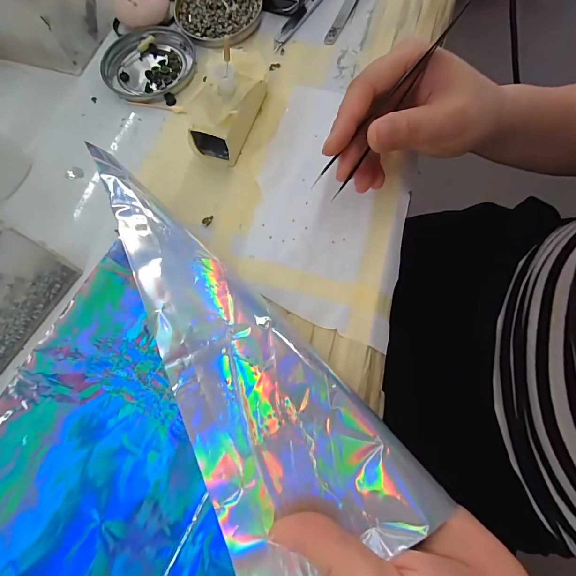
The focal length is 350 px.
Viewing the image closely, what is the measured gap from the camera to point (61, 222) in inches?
9.81

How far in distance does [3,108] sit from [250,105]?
0.222 meters

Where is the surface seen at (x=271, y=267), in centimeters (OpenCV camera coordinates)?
(-1.2, -1.5, 23.6)

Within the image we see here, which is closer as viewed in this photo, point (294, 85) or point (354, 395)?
point (354, 395)

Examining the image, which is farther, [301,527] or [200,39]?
[200,39]

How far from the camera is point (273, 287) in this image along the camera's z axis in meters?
0.231

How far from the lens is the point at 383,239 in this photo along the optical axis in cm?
24.4

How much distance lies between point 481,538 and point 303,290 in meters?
0.149

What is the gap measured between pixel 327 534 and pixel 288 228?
169 mm

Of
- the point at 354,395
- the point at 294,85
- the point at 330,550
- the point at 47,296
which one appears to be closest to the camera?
the point at 330,550

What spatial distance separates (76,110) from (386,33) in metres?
0.277

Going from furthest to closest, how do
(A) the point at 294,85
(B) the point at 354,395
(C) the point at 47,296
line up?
(A) the point at 294,85 > (C) the point at 47,296 > (B) the point at 354,395

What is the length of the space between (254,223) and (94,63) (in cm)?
21.9

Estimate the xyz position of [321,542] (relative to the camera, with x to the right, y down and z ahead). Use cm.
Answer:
(1.3, 10.0, 15.1)

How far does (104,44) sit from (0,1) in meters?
0.078

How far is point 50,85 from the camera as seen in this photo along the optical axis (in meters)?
0.289

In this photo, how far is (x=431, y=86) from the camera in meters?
0.200

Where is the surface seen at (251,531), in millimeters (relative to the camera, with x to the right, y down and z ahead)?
(-16, 102, 158)

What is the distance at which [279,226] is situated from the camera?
24.4 centimetres

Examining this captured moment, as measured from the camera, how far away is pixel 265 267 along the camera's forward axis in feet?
0.775

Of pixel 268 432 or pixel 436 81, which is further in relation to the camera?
pixel 436 81

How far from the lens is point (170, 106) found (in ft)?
0.902

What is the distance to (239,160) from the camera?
0.851ft
